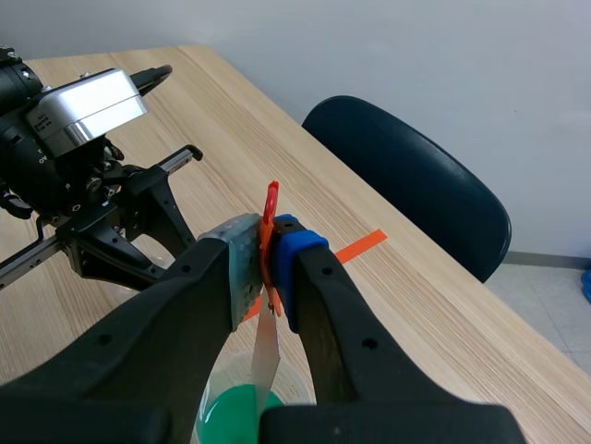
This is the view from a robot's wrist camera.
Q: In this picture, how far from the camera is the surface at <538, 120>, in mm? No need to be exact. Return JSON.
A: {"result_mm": 1050}
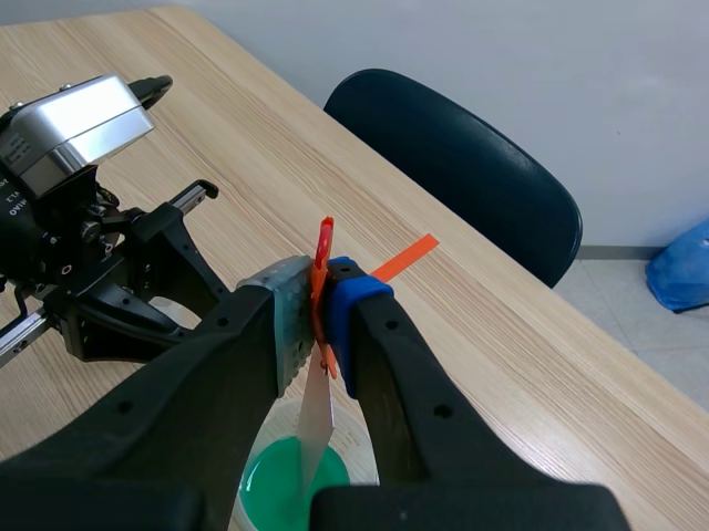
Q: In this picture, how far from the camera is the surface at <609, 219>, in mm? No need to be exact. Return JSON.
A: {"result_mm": 1473}
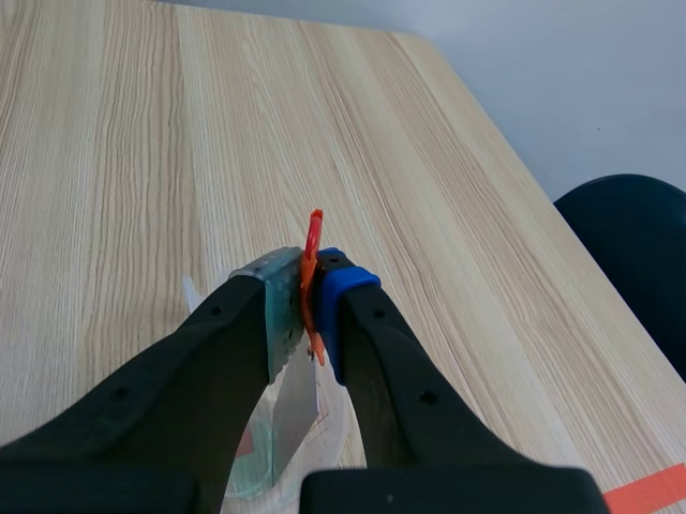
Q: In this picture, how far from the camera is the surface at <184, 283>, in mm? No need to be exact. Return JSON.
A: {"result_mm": 305}
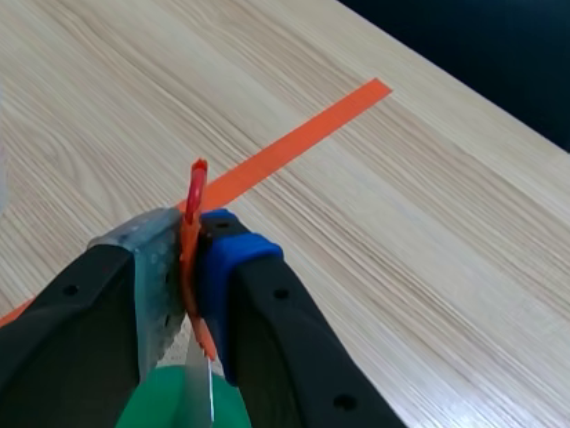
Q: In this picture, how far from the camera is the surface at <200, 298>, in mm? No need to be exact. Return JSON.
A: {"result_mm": 119}
